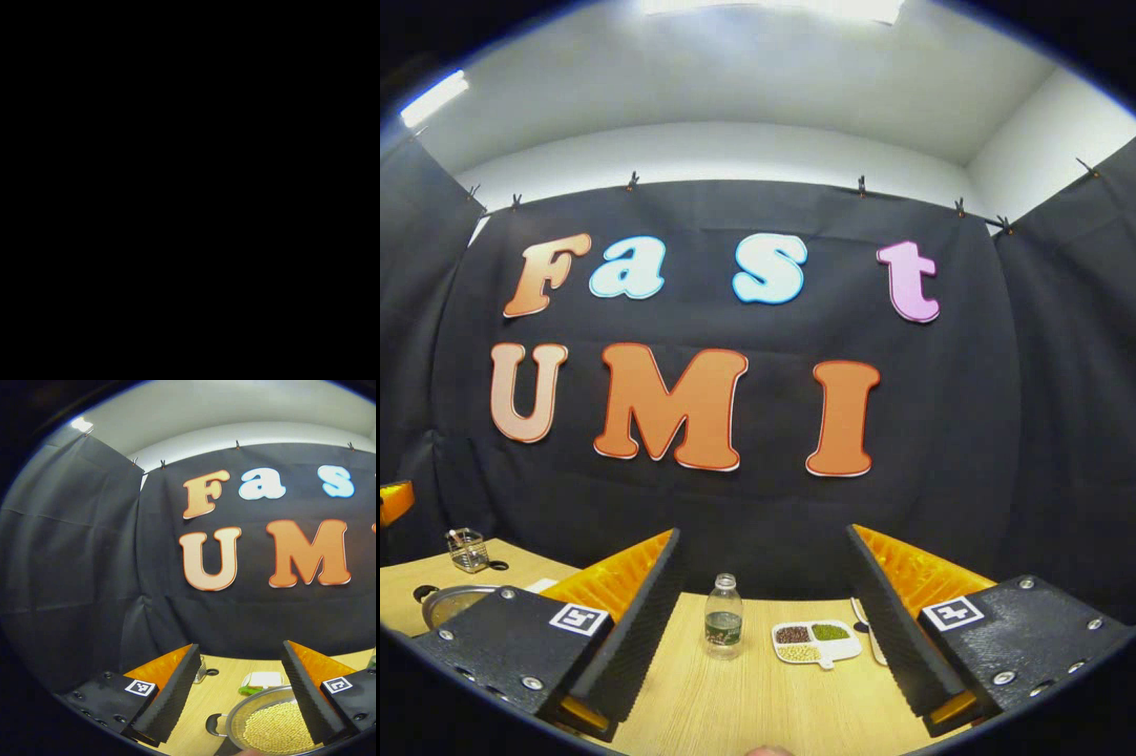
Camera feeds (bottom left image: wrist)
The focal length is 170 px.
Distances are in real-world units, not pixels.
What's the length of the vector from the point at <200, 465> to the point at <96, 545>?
Around 0.827 metres, point to point.
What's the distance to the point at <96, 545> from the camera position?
Its depth is about 0.783 metres.
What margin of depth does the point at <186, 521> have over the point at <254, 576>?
It's 0.237 metres farther away.
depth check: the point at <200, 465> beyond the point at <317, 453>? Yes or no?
Yes.
